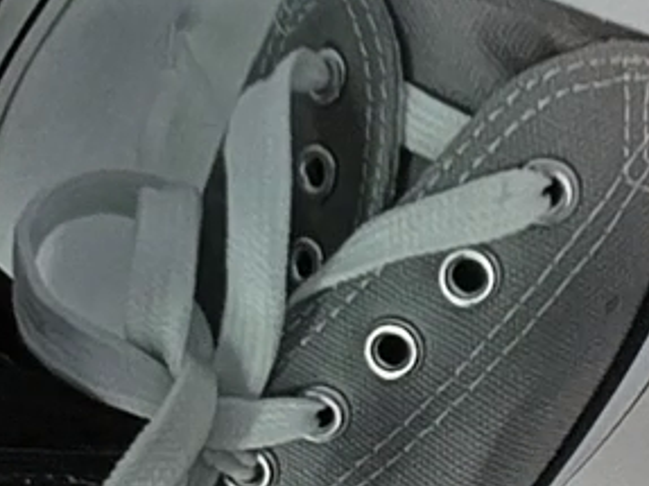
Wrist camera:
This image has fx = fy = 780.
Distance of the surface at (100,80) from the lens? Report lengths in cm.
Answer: 21.0 cm
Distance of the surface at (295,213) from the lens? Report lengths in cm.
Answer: 12.7 cm
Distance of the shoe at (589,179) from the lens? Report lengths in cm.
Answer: 10.5 cm
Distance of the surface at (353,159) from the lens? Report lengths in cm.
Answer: 11.9 cm
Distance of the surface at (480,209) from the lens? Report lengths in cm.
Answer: 10.7 cm
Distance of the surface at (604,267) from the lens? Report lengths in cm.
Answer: 10.9 cm
